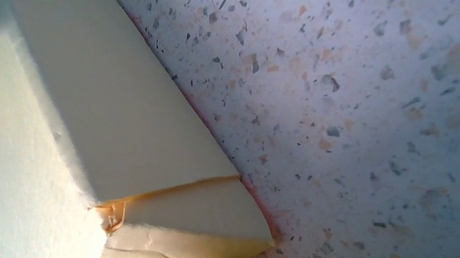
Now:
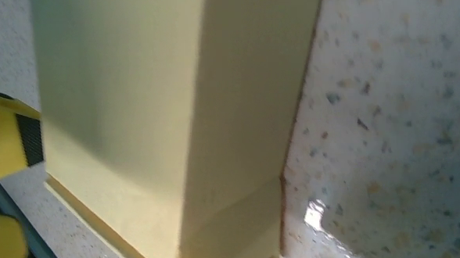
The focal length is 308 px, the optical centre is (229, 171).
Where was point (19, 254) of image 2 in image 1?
moved
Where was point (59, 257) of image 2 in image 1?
out of view
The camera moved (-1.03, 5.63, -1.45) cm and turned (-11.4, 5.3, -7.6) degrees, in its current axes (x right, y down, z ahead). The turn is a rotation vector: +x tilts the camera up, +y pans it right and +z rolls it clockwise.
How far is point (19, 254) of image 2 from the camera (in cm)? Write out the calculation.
Same point in image 1: it moved, so can't triangulate
Depth by eye ≈ 8.8 cm
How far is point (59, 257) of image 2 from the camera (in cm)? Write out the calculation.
Same point in image 1: out of view, so can't triangulate
Depth by eye ≈ 30.9 cm
